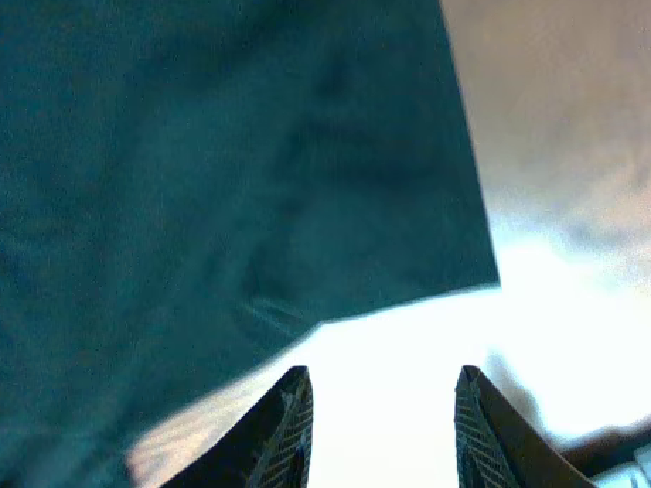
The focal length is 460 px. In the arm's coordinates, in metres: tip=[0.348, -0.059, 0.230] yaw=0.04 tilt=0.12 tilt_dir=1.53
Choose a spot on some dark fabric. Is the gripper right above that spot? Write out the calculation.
Dark fabric: at (208, 194)
Spot straight below the gripper: (383, 180)
Gap right in the picture ≈ -0.128 m
Gap up in the picture ≈ -0.011 m
Picture right, in the arm's axes = (cos(yaw), sin(yaw)) = (cos(0.04), sin(0.04)) = (0.999, 0.040)
Picture up, in the arm's axes = (-sin(yaw), cos(yaw)) = (-0.040, 0.999)
Move = gap right × picture right + gap up × picture up = -0.128 × (0.999, 0.040) + (-0.011) × (-0.040, 0.999) = (-0.127, -0.016) m
Target = tip + move = (0.348, -0.059) + (-0.127, -0.016) = (0.221, -0.075) m
Length of the move = √((-0.127)² + (-0.016)²) = 0.128 m
Lined up (within 0.02 m)? 0.128 ≥ 0.02, so no
